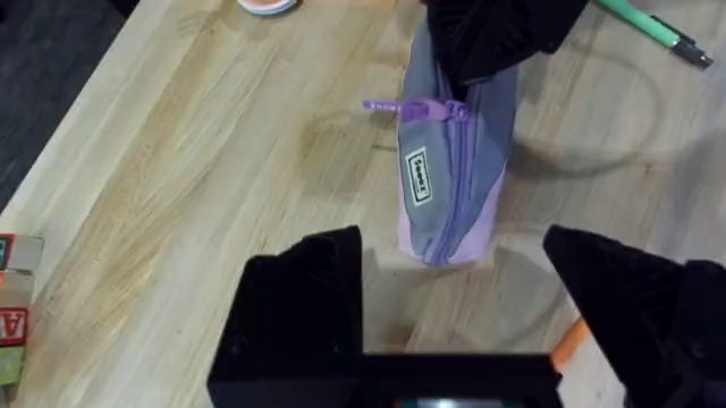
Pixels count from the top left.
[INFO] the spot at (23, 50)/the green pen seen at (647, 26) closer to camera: The green pen seen at (647, 26)
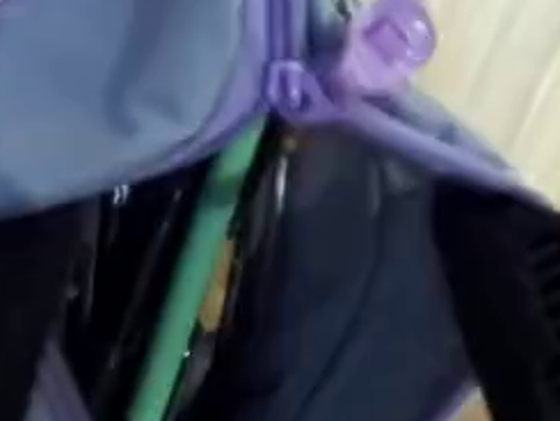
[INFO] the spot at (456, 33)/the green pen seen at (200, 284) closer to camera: The green pen seen at (200, 284)
